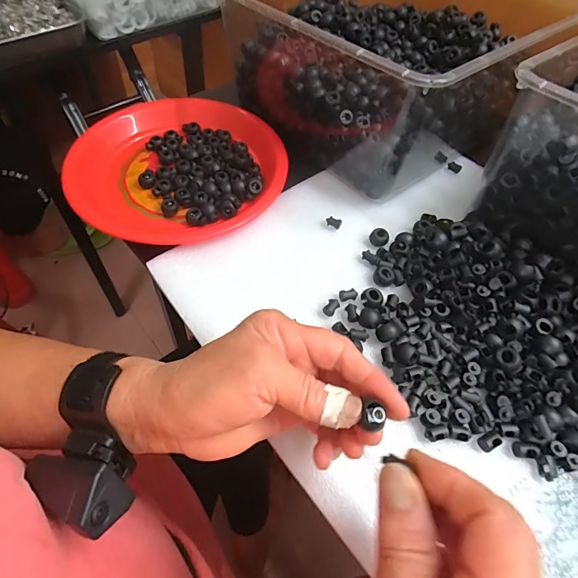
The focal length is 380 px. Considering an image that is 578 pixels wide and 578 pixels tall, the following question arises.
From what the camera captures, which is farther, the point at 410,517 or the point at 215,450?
the point at 215,450

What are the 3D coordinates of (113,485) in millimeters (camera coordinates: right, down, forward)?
(-98, 107, 213)

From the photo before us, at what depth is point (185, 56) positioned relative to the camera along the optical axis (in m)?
0.752

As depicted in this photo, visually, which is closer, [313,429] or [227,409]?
[227,409]

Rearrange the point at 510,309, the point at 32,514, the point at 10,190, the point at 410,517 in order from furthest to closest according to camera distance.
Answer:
1. the point at 10,190
2. the point at 510,309
3. the point at 32,514
4. the point at 410,517

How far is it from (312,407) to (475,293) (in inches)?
7.34

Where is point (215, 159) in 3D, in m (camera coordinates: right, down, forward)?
(-0.083, -0.143, 0.406)

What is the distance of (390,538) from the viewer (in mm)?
167

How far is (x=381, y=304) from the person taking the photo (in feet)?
1.065

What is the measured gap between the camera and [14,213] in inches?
34.35

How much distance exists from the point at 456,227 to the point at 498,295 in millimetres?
65

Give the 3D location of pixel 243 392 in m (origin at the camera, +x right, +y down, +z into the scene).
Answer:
(-0.025, 0.053, 0.205)

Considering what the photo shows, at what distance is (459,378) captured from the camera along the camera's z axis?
0.974 feet

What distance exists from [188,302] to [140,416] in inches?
4.63

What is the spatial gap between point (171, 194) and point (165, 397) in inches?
9.31

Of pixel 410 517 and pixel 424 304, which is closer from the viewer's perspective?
pixel 410 517

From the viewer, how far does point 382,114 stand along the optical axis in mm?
375

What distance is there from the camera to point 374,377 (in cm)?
22.5

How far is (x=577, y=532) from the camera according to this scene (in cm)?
25.6

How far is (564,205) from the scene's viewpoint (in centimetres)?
32.4

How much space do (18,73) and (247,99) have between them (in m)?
0.357

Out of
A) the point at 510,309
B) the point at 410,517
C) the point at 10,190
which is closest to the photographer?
the point at 410,517

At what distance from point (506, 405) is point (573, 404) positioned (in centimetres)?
4.0
